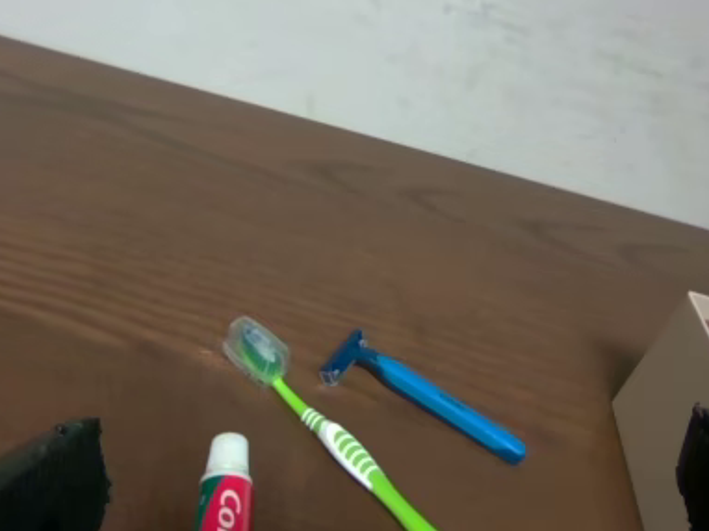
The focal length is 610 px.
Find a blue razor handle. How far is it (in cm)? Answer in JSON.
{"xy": [399, 377], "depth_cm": 32.7}
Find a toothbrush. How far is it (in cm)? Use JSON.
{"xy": [255, 349], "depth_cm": 31.5}
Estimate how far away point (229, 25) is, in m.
0.569
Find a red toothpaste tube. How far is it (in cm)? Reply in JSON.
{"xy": [225, 483], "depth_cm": 23.9}
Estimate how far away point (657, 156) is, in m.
0.615
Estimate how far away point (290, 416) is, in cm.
30.3
